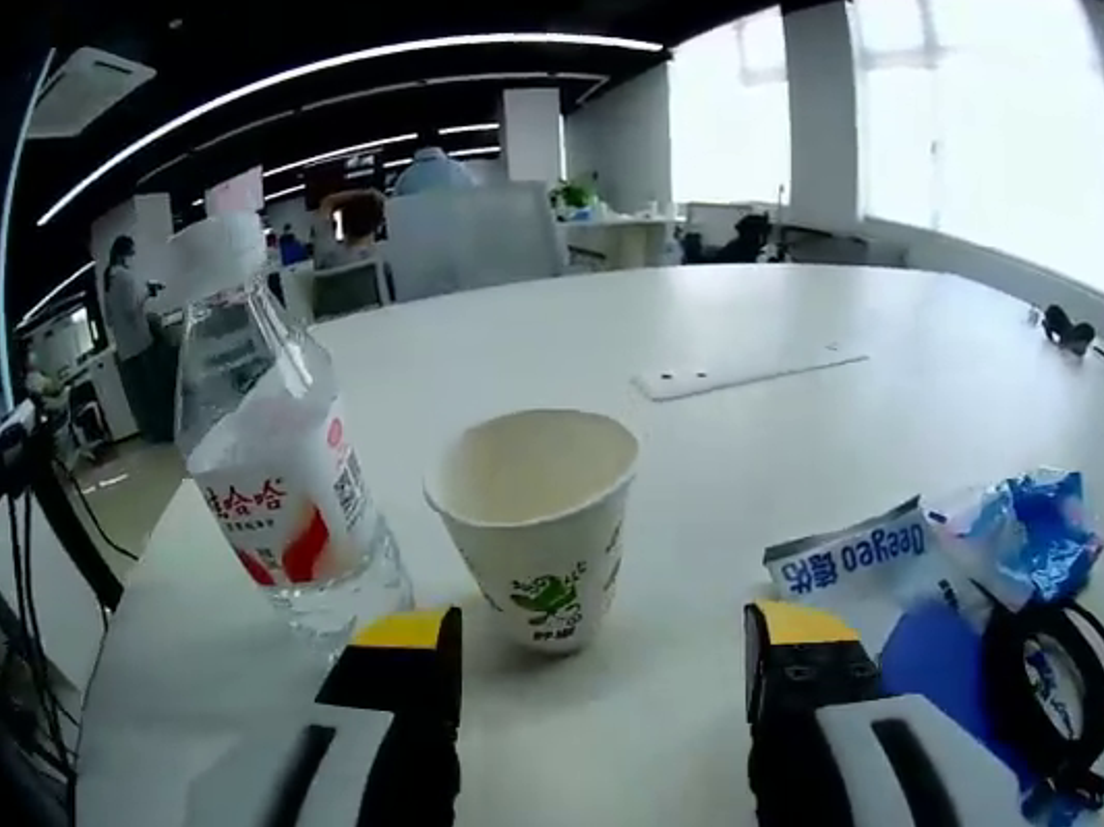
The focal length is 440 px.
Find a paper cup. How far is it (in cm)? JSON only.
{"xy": [531, 486], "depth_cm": 17.4}
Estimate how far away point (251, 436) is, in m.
0.096
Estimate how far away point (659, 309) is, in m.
0.617
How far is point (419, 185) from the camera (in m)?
1.939
